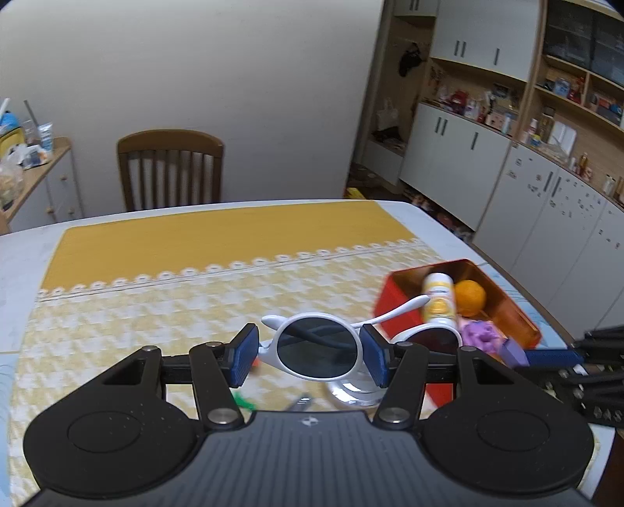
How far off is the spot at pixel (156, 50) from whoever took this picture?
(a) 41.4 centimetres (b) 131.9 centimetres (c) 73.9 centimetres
c
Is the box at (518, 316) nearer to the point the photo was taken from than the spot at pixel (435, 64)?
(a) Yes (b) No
a
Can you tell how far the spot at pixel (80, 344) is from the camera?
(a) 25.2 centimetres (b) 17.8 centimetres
a
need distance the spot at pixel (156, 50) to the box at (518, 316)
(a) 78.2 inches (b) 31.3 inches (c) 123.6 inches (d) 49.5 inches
d
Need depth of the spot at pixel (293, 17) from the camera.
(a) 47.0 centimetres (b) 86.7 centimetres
b
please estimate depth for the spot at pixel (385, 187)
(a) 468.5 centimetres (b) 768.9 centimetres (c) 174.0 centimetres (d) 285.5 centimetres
d
